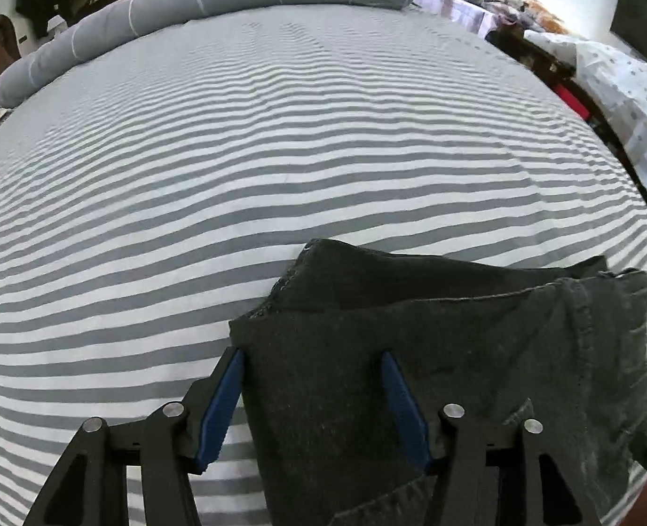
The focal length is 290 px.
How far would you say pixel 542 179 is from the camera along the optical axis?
0.216 meters

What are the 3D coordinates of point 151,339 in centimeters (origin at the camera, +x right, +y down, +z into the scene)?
(-9.0, 4.0, 12.9)

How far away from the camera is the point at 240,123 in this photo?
0.219 meters

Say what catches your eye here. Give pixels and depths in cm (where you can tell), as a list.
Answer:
- striped bed sheet (215, 171): 18.8 cm
- rolled grey duvet (215, 1)

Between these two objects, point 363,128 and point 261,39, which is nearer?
point 363,128

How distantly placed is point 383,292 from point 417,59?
15.68 inches

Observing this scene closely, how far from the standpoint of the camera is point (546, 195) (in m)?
0.204

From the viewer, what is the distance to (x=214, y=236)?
6.33 inches

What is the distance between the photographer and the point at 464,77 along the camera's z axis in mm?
325

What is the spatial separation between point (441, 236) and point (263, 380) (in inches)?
5.20

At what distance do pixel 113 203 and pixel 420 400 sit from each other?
9.05 inches

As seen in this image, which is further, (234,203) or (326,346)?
(234,203)

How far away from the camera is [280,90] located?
251mm

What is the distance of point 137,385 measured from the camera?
0.381 feet

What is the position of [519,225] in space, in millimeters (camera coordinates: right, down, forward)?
(148, -30, 181)

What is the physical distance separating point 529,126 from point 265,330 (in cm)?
39.1

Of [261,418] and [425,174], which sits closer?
[261,418]

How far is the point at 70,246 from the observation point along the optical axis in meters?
0.155
